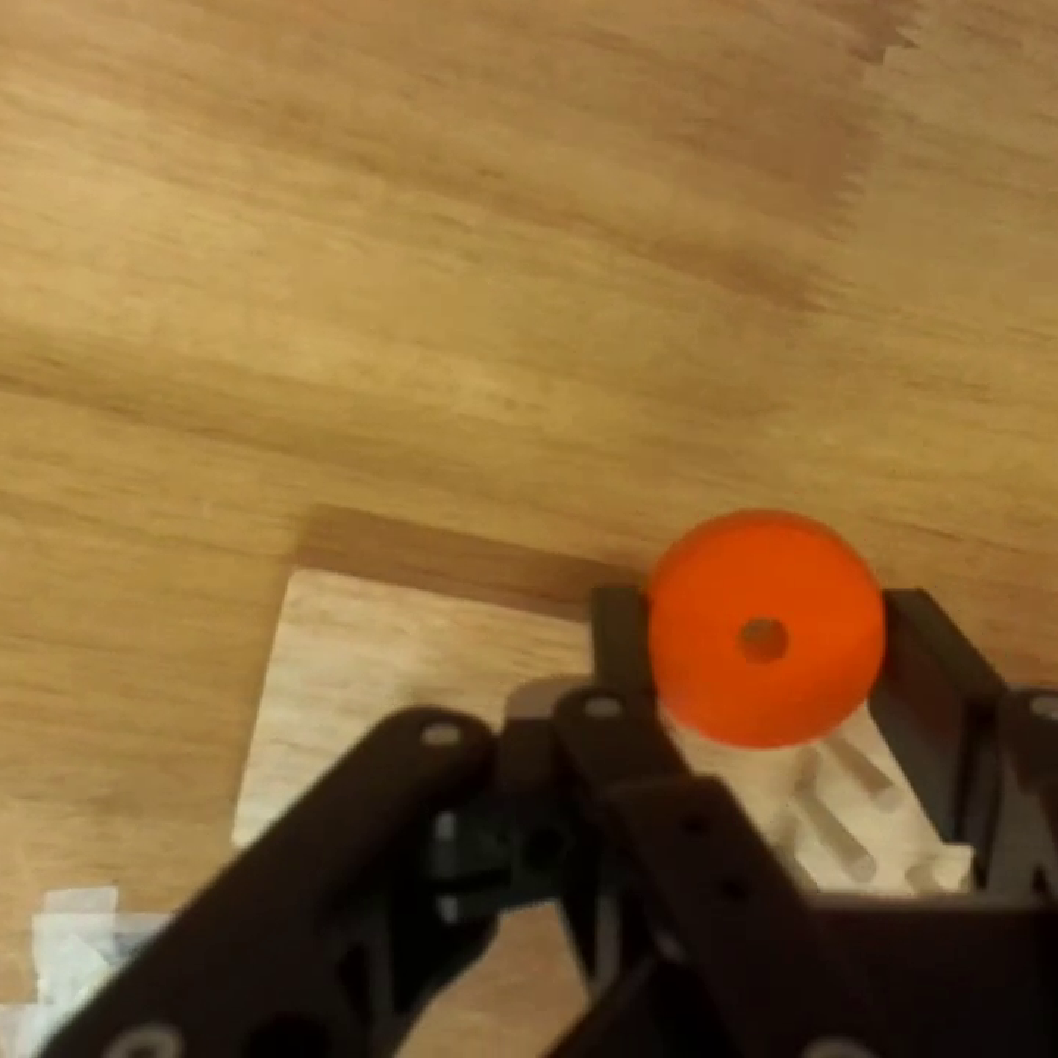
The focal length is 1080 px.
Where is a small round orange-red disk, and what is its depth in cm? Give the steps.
Position in the image: (764, 585)
Edge pixels: (764, 511), (770, 747)
Apparent size = sqrt((770 - 764)**2 + (747 - 511)**2) = 236 px
Physical size ~ 3.5 cm
Distance from the camera = focal length * physical size / apparent size = 1080 * 3.5 / 236 = 16.0 cm
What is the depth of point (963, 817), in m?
0.136
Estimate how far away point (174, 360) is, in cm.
17.7
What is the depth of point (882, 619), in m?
0.162
